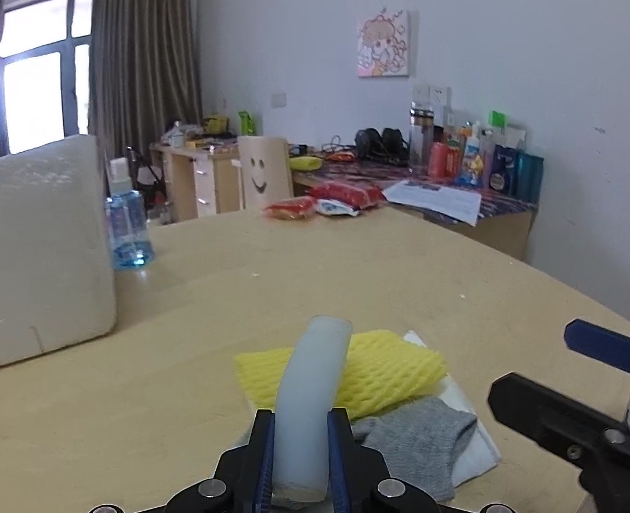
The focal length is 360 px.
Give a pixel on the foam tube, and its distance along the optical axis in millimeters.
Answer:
[311,387], 117 millimeters

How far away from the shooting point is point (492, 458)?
15.6 centimetres

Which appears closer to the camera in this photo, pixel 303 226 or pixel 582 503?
pixel 582 503

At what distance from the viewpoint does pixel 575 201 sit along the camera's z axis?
0.831 metres

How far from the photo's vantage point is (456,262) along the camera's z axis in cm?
41.8

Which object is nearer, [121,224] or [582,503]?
[582,503]

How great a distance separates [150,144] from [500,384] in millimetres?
3637

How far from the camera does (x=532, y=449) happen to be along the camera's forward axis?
161mm

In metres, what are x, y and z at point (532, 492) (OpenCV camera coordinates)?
(0.120, 0.117, 0.132)

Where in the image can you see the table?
(65,428)

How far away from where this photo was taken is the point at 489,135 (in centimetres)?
98.7

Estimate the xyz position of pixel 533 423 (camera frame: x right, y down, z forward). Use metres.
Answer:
(0.072, 0.049, 0.090)

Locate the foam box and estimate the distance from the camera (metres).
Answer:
(7,253), 0.187 metres

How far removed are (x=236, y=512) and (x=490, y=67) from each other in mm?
1283

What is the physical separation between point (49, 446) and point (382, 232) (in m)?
0.468

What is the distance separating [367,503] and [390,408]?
11.7 cm

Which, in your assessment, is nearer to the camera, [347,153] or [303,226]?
[303,226]

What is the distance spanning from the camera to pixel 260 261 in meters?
0.394

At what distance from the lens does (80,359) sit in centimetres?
22.4

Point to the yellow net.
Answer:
[366, 369]

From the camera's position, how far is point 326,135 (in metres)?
1.762
